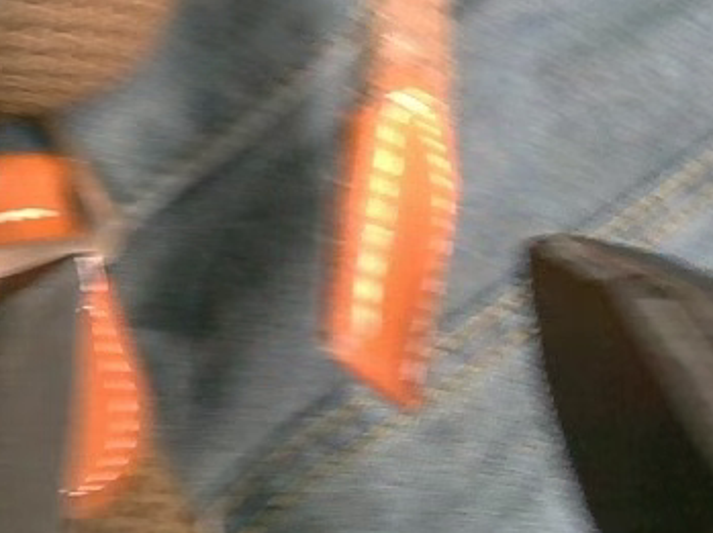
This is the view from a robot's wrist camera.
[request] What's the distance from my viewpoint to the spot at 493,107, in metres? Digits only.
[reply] 0.179
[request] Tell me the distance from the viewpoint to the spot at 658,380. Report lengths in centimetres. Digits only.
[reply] 7.0
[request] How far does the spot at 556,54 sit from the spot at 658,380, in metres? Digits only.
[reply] 0.131
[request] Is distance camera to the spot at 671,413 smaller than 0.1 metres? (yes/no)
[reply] yes
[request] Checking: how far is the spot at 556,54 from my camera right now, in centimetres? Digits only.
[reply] 18.6
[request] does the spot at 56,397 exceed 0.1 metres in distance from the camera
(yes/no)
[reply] no
